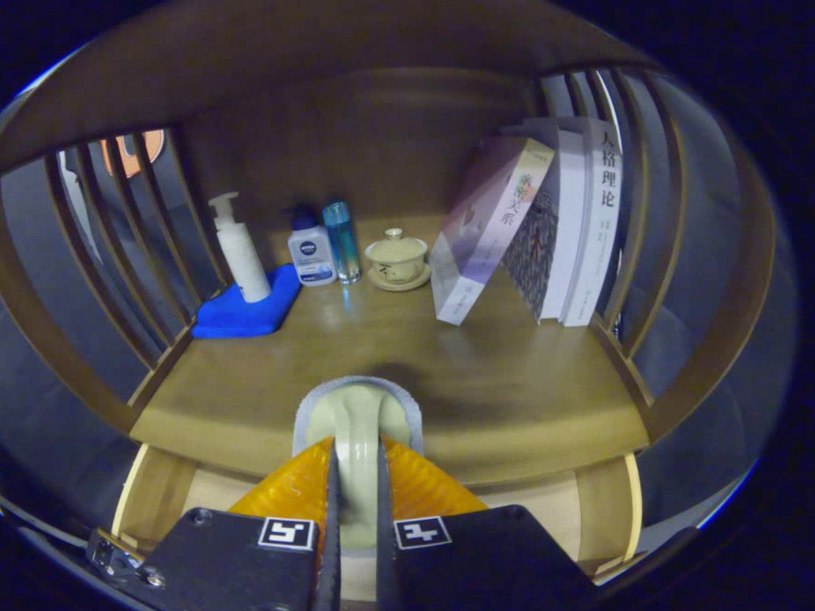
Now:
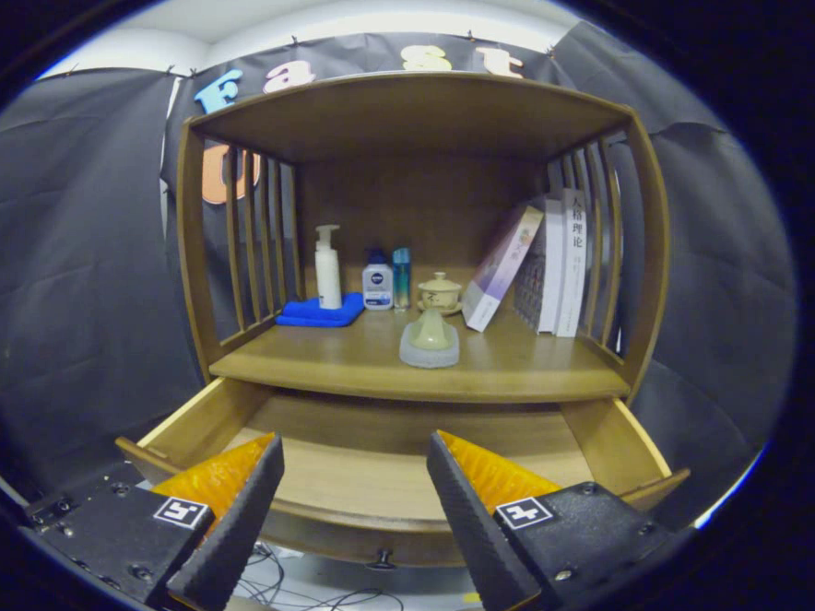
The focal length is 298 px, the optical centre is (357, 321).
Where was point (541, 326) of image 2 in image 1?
[544, 311]
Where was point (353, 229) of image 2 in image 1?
[264, 184]
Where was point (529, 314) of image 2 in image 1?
[526, 286]
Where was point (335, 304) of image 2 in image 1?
[261, 293]
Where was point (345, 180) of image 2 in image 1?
[241, 123]
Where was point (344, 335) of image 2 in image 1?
[270, 353]
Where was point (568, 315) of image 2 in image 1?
[583, 298]
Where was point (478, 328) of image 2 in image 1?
[455, 321]
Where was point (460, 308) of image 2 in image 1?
[427, 277]
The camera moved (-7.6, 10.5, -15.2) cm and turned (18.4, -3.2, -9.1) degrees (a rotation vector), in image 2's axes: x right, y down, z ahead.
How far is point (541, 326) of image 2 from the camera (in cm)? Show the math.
Match in image 1: (544, 311)
Lens distortion: too large to triangulate
Depth by eye ≈ 41.4 cm
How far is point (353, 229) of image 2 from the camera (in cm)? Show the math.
Match in image 1: (264, 184)
Lens distortion: too large to triangulate
Depth by eye ≈ 59.5 cm
